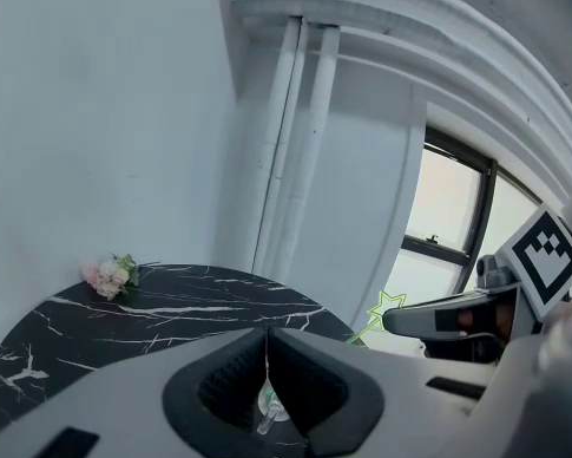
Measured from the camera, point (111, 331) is 9.2 inches away.
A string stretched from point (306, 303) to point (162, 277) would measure 18.6 inches.
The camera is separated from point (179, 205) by 28.9 inches.
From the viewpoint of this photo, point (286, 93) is 30.4 inches away.
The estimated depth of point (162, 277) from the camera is 18.7 inches.
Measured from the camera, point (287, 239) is 34.3 inches away.
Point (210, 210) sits 40.7 inches from the camera.
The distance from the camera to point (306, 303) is 21.4 inches.
